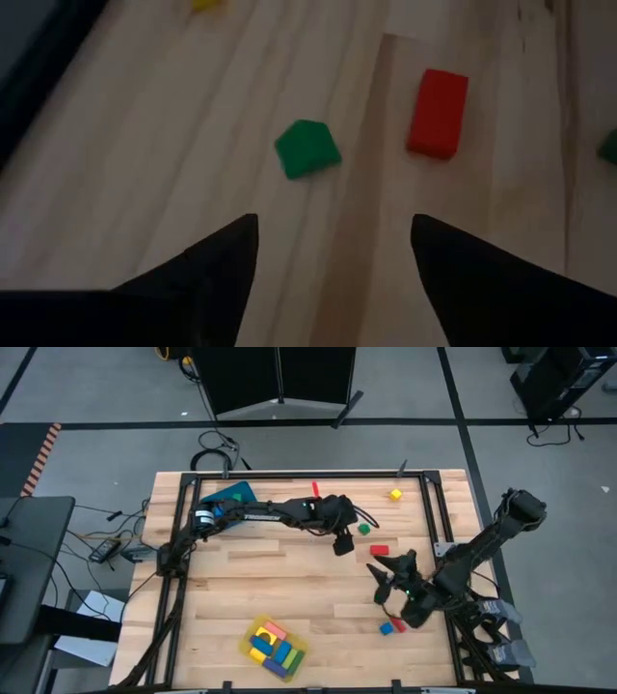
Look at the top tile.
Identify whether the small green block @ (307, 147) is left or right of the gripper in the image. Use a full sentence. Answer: From the hand's current position, the small green block @ (307, 147) is to the left.
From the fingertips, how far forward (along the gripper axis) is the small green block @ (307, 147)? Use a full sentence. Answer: To be level with the small green block @ (307, 147), the gripper must still advance 4.1 inches.
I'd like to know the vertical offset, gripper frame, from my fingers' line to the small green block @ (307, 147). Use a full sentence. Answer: In the end effector frame, the vertical misalignment between the approach axis and the small green block @ (307, 147) is 0.1 inches up.
